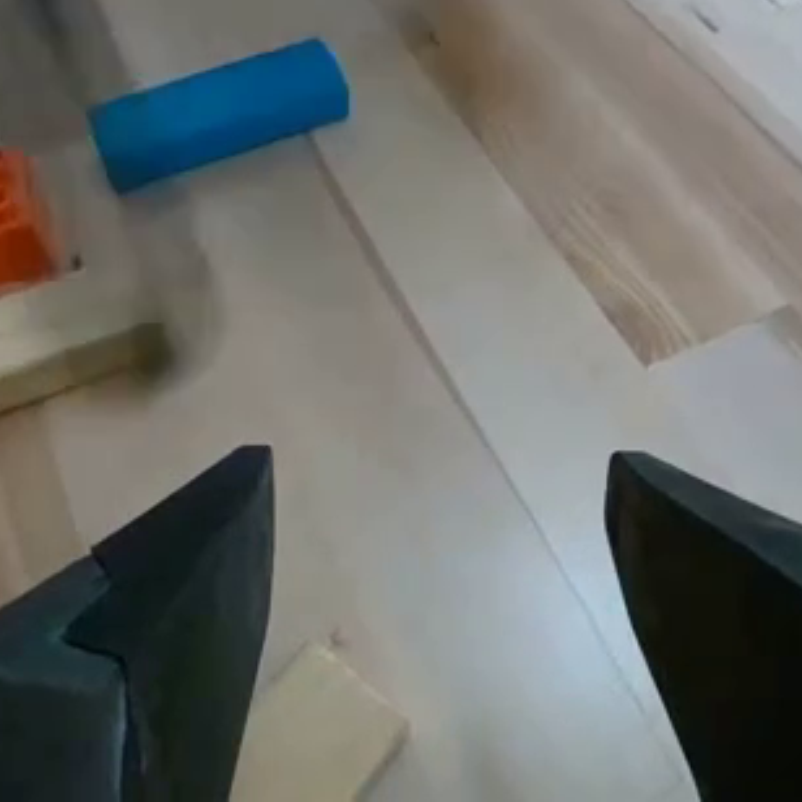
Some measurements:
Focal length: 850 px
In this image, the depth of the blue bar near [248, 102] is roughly 25.0 cm.
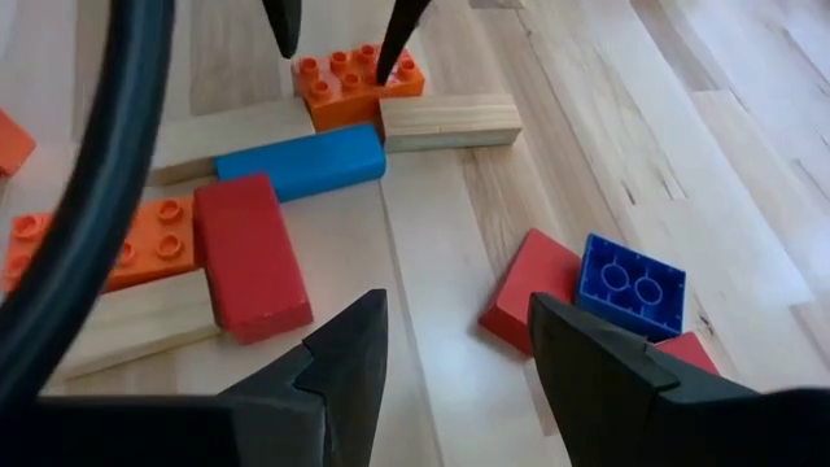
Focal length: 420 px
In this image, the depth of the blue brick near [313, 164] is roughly 19.6 cm.
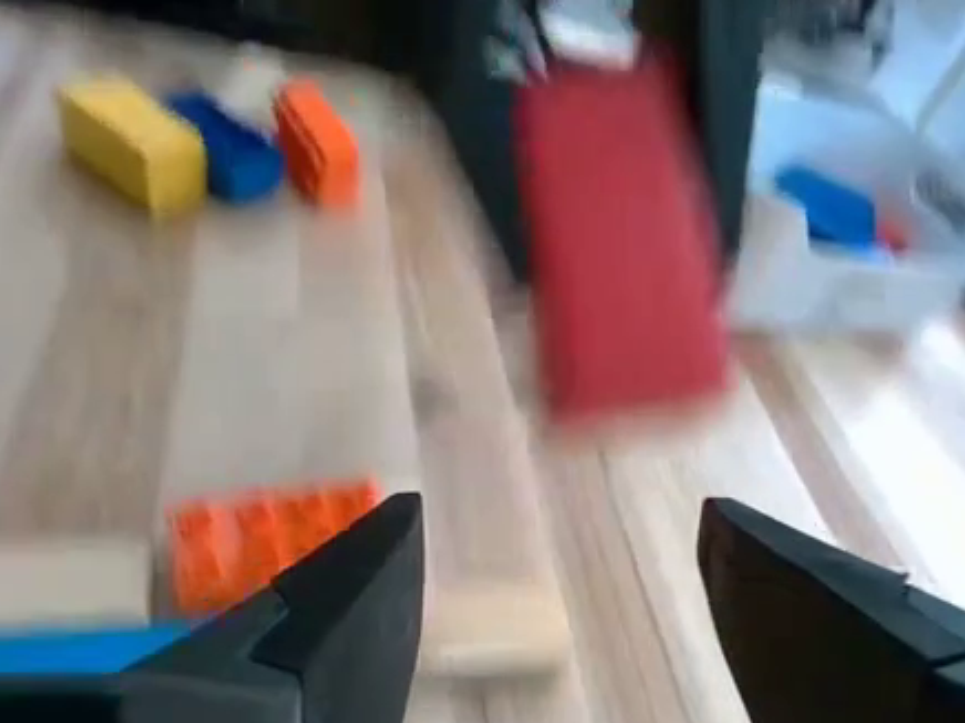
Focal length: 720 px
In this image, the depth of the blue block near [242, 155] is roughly 33.3 cm.
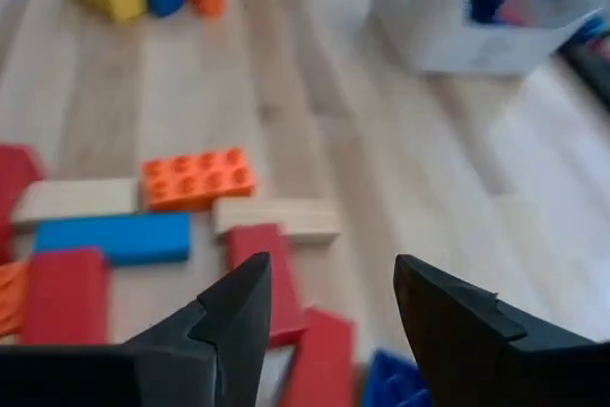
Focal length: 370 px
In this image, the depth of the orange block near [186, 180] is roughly 21.5 cm.
